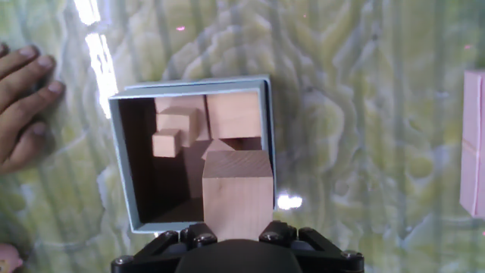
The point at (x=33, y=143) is 0.02 m above the table.
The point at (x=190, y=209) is 0.04 m above the table.
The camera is 0.37 m above the table.
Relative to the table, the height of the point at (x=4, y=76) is 0.03 m.
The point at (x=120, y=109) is 0.06 m above the table.
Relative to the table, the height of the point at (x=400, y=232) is 0.00 m.
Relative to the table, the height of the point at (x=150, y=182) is 0.02 m.
